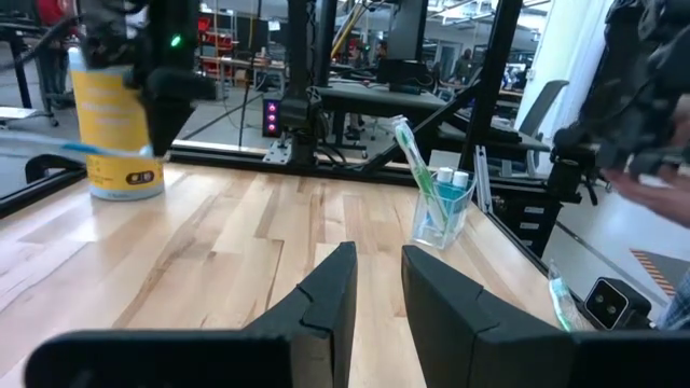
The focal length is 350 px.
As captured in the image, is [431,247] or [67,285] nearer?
[67,285]

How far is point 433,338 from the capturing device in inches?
3.06

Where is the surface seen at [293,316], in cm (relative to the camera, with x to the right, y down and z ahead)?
(-1.0, 2.2, 6.3)

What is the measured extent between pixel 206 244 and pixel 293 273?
4.32 inches

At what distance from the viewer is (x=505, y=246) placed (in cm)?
49.3

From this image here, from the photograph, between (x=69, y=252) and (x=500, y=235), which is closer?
(x=69, y=252)

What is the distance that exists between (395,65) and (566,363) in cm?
117.7

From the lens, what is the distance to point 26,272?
32.8 centimetres

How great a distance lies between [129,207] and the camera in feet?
1.45

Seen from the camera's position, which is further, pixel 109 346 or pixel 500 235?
pixel 500 235

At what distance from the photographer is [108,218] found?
417mm

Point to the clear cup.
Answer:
[442, 206]

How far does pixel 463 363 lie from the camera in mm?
63

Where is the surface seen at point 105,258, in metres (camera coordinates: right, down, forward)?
(-0.248, 0.062, 0.352)

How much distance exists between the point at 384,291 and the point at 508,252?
23.1cm

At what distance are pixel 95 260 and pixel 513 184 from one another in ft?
2.53

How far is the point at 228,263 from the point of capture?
362mm

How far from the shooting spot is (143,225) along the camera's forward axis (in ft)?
1.34
